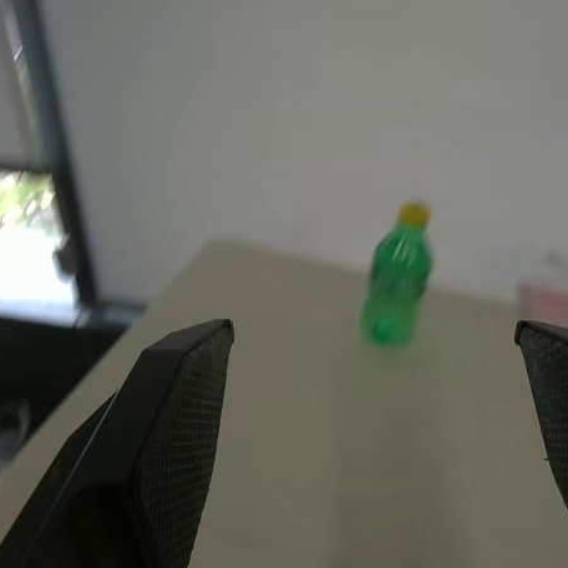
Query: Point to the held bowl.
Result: can't see any held bowl
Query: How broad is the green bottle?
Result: around 0.061 meters
